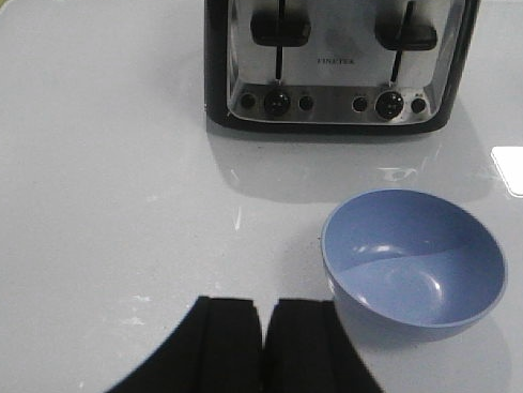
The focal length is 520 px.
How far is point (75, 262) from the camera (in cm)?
44.4
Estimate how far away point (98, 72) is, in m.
0.657
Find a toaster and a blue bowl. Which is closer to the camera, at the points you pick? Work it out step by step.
Toaster: at (304, 58), depth ≈ 50.6 cm
Blue bowl: at (411, 259), depth ≈ 44.5 cm
Comparison: 44.5 < 50.6
Closer: blue bowl
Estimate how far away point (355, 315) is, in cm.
38.9
